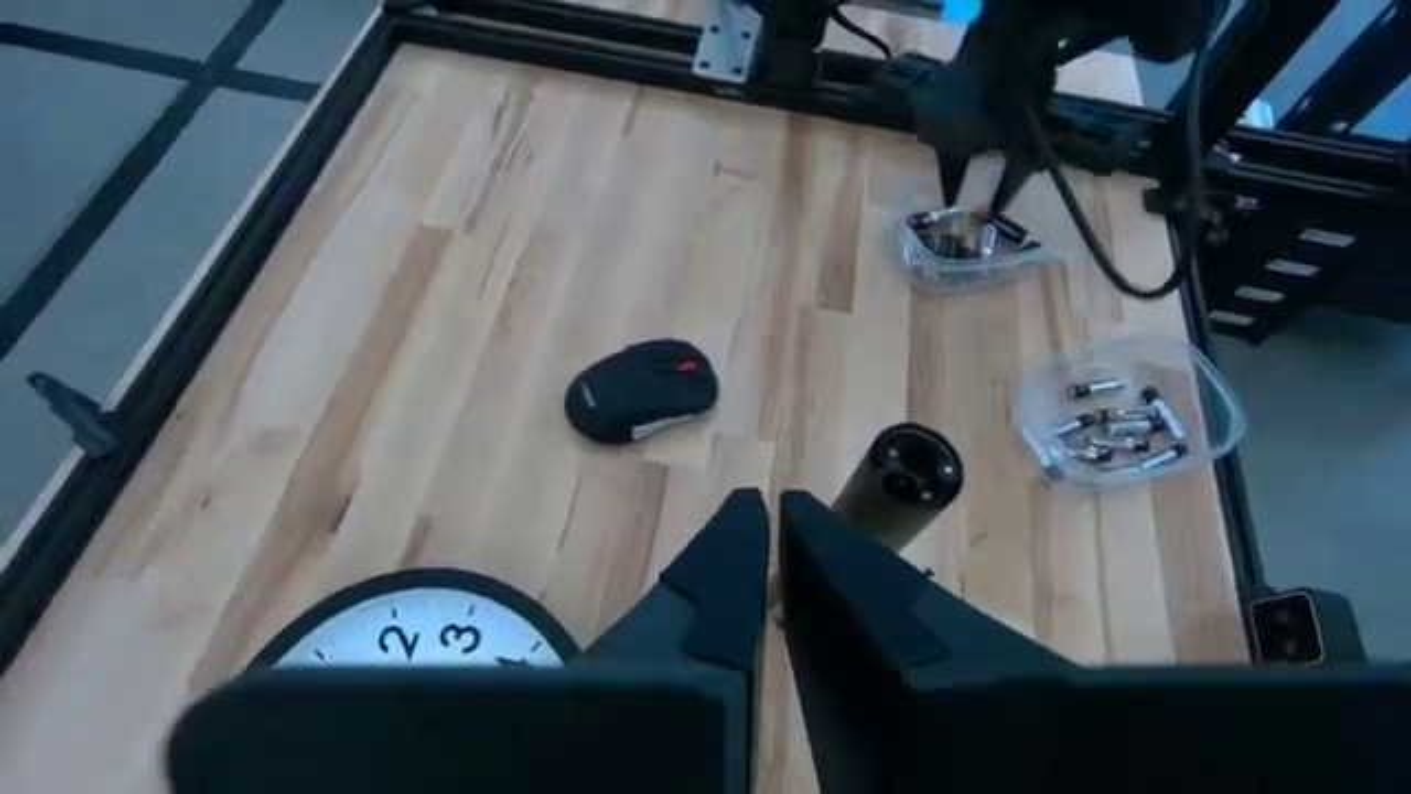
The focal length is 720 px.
(1) How wide is the black computer mouse, for grasping purposes? (in cm)
Solution: approximately 6 centimeters
(2) Whats the length of the black computer mouse
(in cm)
Solution: approximately 11 centimeters
(3) Work out how far the black computer mouse is from the camera's viewpoint. (in cm)
Solution: approximately 49 centimeters
